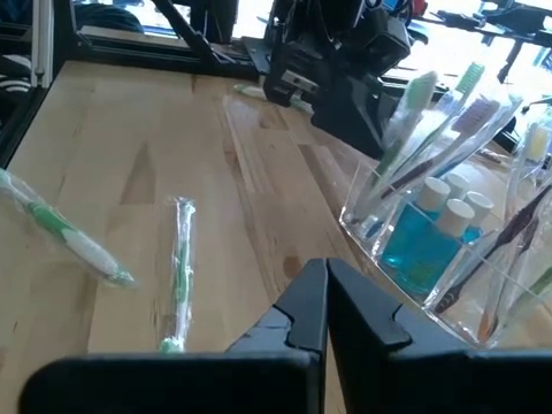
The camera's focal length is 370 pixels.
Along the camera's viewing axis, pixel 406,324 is 0.064m out.
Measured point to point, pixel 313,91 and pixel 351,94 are 0.036m apart.
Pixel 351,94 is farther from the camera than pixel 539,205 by 0.068m.
